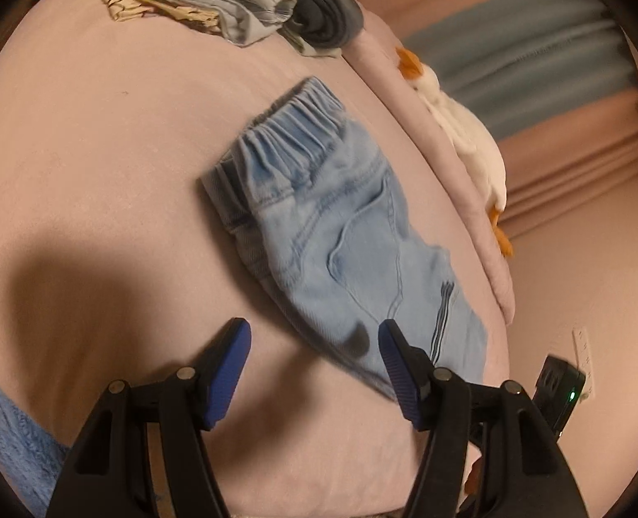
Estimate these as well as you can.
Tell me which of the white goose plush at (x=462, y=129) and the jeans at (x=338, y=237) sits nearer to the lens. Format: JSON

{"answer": "jeans"}

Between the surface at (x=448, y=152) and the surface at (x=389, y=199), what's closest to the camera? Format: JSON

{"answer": "surface at (x=389, y=199)"}

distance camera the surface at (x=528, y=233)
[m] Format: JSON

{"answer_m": 1.336}

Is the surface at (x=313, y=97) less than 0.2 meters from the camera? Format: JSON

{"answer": true}

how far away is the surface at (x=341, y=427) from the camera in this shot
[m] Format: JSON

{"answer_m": 0.123}

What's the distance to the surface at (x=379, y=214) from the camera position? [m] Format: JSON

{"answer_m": 0.173}

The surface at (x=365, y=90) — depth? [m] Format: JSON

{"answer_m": 0.424}

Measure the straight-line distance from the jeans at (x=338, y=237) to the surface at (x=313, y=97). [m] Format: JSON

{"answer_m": 0.075}

